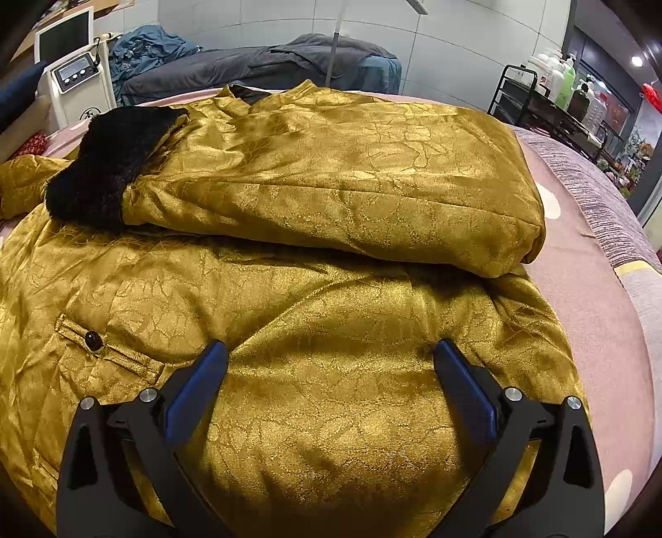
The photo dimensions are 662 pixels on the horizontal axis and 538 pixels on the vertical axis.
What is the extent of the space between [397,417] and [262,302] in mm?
72

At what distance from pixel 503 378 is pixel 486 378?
2.8 centimetres

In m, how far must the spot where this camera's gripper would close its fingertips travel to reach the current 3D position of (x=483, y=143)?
0.157

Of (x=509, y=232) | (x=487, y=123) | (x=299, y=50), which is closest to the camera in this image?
(x=509, y=232)

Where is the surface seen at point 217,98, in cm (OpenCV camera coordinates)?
(-16.0, -24.5, 28.0)

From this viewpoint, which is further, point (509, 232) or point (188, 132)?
point (188, 132)

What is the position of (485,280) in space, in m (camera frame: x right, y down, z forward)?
(0.083, 0.006, 0.117)

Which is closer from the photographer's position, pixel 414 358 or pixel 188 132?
pixel 414 358

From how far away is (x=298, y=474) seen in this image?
67mm

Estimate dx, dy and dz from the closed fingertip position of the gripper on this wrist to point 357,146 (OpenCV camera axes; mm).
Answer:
(16, -110, 10)

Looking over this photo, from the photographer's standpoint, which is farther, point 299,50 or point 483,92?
point 483,92

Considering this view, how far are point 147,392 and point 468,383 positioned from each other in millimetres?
109

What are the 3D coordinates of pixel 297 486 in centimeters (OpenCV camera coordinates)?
(-1.1, 7.6, 6.5)

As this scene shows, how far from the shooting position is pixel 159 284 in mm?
109

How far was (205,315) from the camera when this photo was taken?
4.01 inches

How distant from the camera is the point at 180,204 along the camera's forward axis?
120 mm

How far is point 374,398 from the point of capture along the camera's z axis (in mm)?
87

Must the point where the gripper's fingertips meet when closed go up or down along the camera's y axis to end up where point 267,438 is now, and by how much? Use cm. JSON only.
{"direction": "down", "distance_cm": 2.4}

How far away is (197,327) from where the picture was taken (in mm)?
99

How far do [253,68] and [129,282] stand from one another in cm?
93.5

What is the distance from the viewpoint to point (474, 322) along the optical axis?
105 mm

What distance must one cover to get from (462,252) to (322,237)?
2.51 inches

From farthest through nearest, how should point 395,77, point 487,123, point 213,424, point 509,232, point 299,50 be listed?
point 395,77 > point 299,50 > point 487,123 > point 509,232 > point 213,424

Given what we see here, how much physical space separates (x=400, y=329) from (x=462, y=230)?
2.03 inches

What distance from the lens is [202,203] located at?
0.118 metres

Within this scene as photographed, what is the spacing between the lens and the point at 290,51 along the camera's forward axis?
0.604m

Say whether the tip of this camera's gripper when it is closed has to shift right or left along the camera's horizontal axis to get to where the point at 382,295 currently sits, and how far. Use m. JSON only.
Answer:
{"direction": "right", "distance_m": 0.022}
